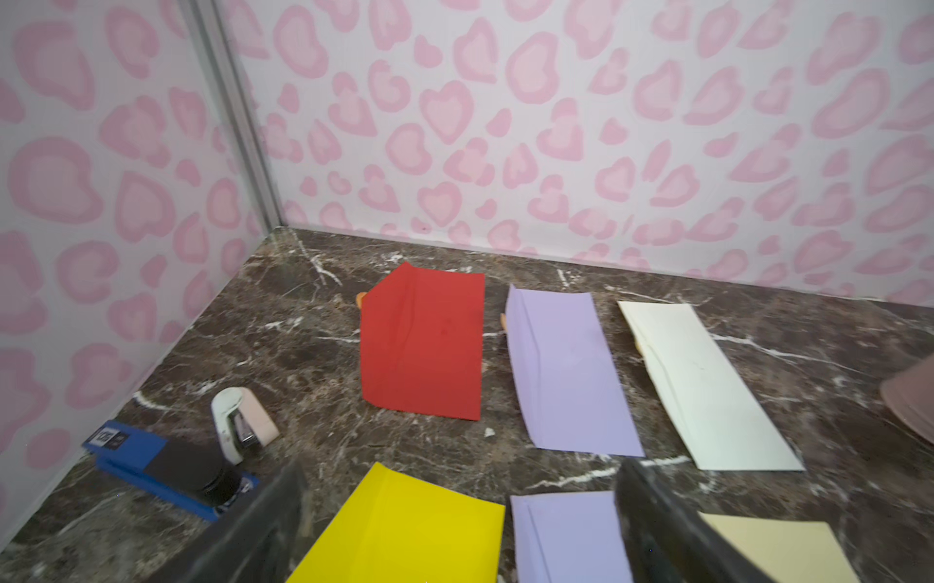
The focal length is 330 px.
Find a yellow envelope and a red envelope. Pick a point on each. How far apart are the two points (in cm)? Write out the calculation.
Yellow envelope: pixel (410, 531), depth: about 27.1 cm
Red envelope: pixel (423, 308), depth: about 44.2 cm
Offset in the image plane: about 16.4 cm
Depth offset = 44.2 - 27.1 = 17.1 cm
Total distance = sqrt(offset in the image plane^2 + depth offset^2) = sqrt(16.4^2 + 17.1^2) = 23.7 cm
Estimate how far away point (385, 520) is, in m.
0.275
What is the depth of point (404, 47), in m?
0.412
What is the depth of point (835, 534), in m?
0.292
